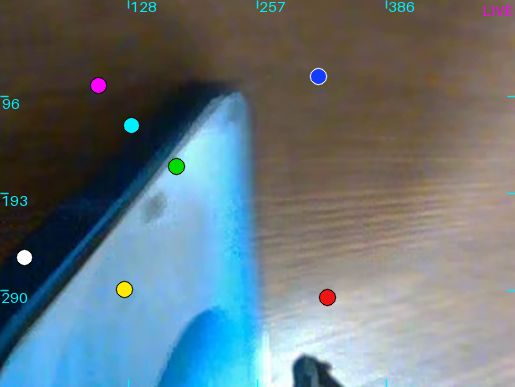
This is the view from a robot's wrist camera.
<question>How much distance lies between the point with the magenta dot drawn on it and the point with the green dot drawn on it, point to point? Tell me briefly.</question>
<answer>Best guess: 0.02 m.</answer>
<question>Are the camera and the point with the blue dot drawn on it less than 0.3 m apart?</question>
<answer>Yes.</answer>
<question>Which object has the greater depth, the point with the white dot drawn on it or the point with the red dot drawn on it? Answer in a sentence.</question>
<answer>The point with the red dot drawn on it lies farther out.</answer>
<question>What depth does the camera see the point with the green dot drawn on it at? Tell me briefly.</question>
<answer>Close to 0.09 m.</answer>
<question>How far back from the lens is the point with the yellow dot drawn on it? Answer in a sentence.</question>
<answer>It's about 0.09 m away.</answer>
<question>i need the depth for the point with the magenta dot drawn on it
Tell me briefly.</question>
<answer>Estimated at 0.10 m.</answer>
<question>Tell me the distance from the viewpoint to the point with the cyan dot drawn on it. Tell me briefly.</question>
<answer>Around 0.10 m.</answer>
